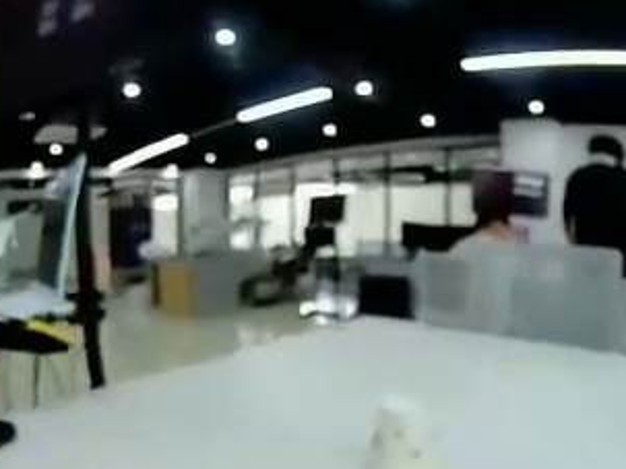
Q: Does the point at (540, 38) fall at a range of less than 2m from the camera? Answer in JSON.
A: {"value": false}
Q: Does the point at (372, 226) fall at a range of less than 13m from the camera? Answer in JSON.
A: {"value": true}
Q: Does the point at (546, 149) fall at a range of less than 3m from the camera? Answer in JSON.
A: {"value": false}
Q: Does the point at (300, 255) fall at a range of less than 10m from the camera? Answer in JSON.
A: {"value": true}
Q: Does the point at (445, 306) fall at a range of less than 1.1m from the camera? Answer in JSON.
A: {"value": false}
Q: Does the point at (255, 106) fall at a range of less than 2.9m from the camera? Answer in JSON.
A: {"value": false}
